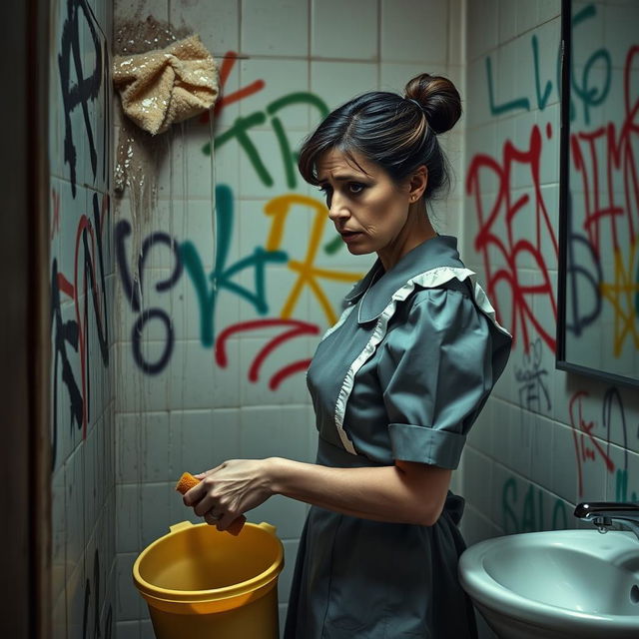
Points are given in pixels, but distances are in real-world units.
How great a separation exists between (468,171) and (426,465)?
1135mm

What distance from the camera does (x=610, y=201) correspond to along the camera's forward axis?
132 cm

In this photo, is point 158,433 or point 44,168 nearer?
point 44,168

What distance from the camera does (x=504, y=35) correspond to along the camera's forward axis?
5.75ft

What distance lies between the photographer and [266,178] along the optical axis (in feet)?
6.27

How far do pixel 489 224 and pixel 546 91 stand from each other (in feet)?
1.29

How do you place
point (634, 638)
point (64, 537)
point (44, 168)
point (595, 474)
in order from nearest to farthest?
point (44, 168), point (634, 638), point (64, 537), point (595, 474)

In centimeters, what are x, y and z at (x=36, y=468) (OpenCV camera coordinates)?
(-30, 16, 78)

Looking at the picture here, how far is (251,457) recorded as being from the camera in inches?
76.4

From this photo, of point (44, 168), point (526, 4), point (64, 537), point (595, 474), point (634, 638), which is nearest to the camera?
point (44, 168)

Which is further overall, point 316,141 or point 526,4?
point 526,4

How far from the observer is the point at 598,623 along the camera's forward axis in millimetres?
956

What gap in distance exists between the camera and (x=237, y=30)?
1.86 metres

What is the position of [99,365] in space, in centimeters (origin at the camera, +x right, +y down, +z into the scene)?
(-47, 10, 156)

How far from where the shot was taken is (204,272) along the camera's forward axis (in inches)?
74.7

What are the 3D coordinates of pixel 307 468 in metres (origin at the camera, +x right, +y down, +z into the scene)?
(-0.02, 0.23, 1.12)

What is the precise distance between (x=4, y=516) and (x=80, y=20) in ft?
3.06

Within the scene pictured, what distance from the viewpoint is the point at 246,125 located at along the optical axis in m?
1.89

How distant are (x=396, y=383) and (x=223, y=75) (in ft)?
3.74

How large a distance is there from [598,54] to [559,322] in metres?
0.52

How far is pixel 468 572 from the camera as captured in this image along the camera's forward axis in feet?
3.69

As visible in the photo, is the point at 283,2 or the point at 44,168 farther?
the point at 283,2

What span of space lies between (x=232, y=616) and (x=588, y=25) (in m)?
1.25
